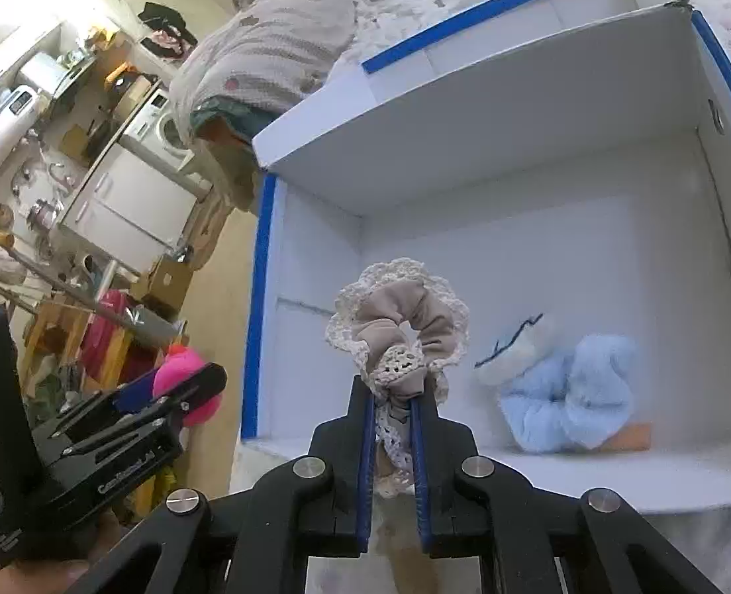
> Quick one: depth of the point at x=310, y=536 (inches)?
Depth: 2.7 inches.
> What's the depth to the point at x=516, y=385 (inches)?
Depth: 9.5 inches.
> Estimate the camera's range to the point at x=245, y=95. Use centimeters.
The depth is 56.9 centimeters.
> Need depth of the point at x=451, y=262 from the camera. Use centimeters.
Looks like 33.1 centimeters.
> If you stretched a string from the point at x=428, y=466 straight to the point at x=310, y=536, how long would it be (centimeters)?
Looks like 3.0 centimeters.
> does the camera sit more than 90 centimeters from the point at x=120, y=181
yes
